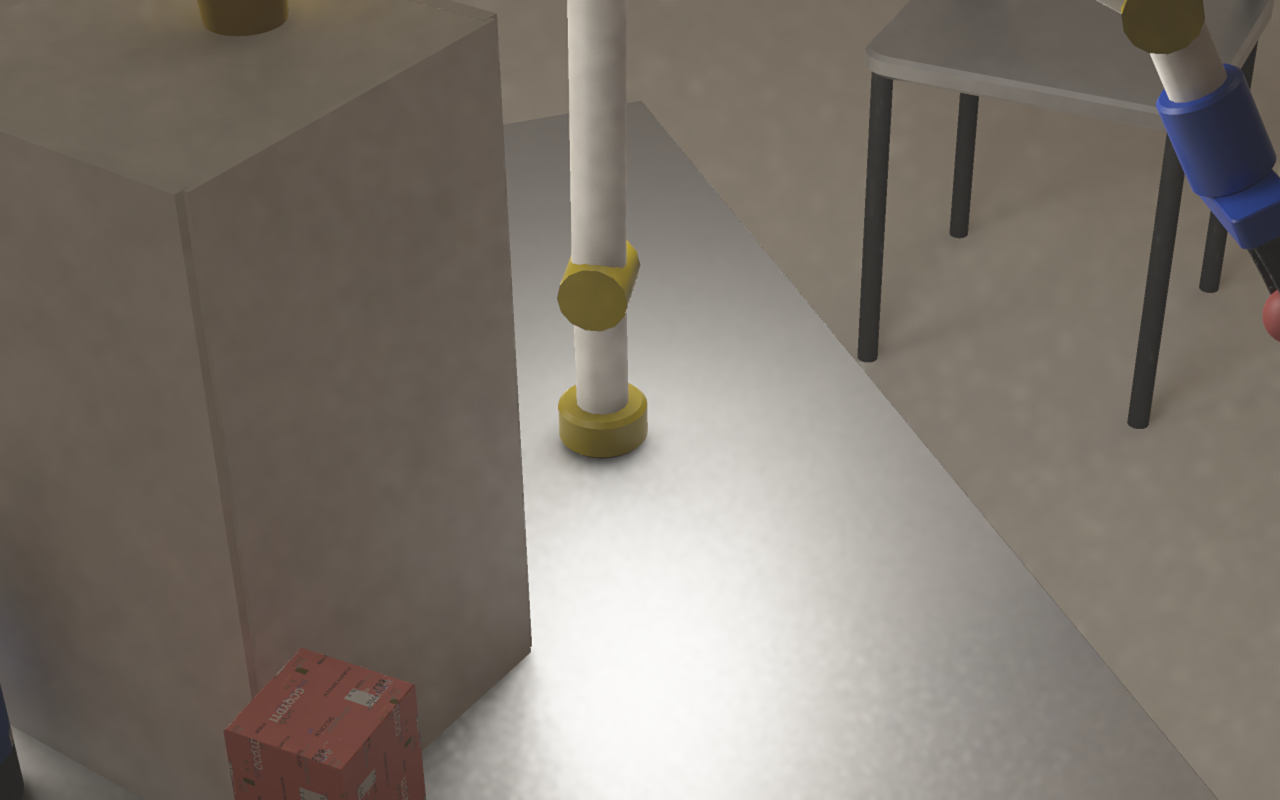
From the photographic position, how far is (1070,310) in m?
3.054

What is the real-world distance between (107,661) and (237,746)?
0.691 ft

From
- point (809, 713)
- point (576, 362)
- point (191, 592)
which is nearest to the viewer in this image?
point (191, 592)

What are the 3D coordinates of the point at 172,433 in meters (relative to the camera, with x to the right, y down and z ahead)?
(-0.257, 0.018, 1.178)

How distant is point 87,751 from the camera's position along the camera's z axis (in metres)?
1.416

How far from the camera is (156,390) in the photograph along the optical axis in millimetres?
1167

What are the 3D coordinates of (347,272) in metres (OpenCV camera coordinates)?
(-0.165, -0.072, 1.207)

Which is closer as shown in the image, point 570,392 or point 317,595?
point 317,595

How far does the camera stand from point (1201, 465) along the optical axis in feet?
8.983

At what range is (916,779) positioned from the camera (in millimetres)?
1407

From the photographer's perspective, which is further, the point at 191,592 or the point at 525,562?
the point at 525,562

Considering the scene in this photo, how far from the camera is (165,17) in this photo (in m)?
1.258

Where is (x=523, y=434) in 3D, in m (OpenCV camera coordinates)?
(-0.095, 0.028, 1.743)

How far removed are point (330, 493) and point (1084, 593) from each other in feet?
4.800

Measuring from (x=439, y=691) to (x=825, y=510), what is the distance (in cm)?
37.1

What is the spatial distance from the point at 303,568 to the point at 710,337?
0.673 m

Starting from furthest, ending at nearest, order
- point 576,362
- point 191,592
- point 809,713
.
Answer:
point 576,362
point 809,713
point 191,592

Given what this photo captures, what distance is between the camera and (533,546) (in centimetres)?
162.0

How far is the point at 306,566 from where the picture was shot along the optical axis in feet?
4.140

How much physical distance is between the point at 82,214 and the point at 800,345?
84.1cm

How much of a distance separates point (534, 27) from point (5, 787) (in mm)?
2680

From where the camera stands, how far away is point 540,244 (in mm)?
2000
